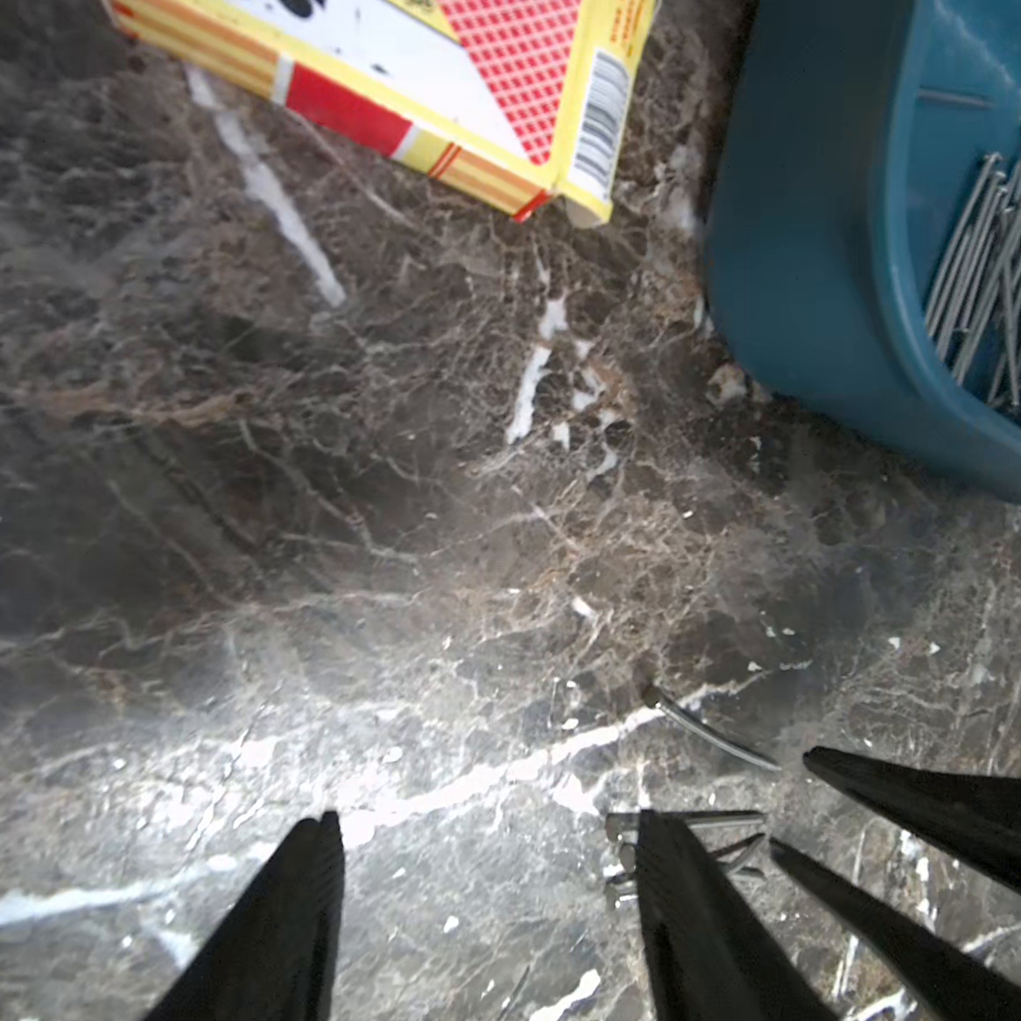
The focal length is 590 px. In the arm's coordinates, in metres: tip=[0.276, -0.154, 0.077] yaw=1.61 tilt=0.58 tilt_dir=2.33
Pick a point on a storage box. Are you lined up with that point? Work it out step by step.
Storage box: pixel (482, 89)
Where the gripper would land: (384, 698)
Offset right in the picture ≈ 0.017 m
Offset up in the picture ≈ 0.130 m
Picture right, in the arm's axes = (cos(yaw), sin(yaw)) = (cos(1.61), sin(1.61)) = (-0.039, 0.999)
Picture up, in the arm's axes = (-sin(yaw), cos(yaw)) = (-0.999, -0.039)
Move = offset right × picture right + offset up × picture up = 0.017 × (-0.039, 0.999) + 0.130 × (-0.999, -0.039) = (-0.131, 0.012) m
New position = tip + move = (0.276, -0.154) + (-0.131, 0.012) = (0.145, -0.142) m
Length of the move = √((-0.131)² + 0.012²) = 0.132 m
Lined up (within 0.02 m)? 0.132 ≥ 0.02, so no
